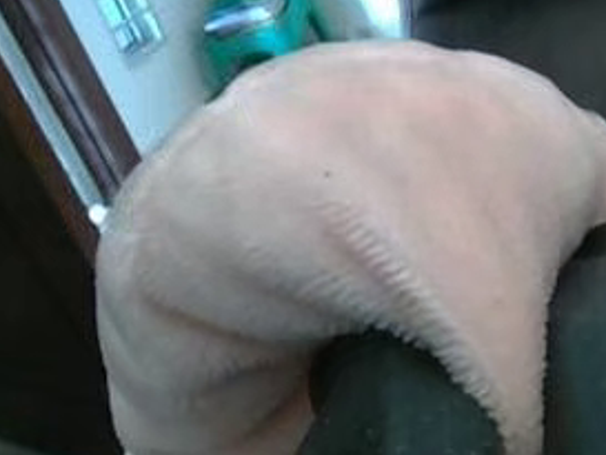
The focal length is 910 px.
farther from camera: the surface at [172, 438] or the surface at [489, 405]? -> surface at [172, 438]
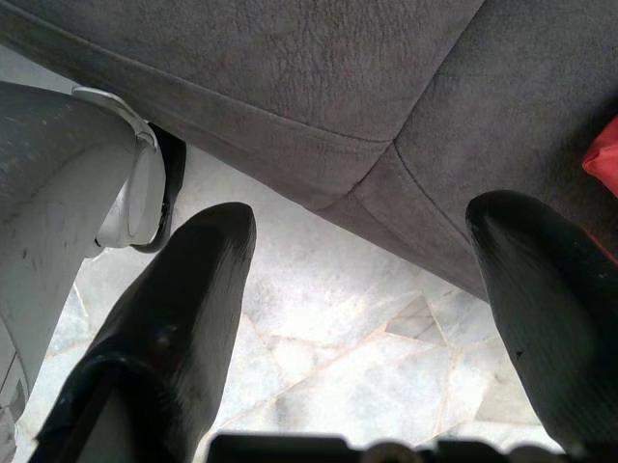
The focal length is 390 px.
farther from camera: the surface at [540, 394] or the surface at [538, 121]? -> surface at [538, 121]
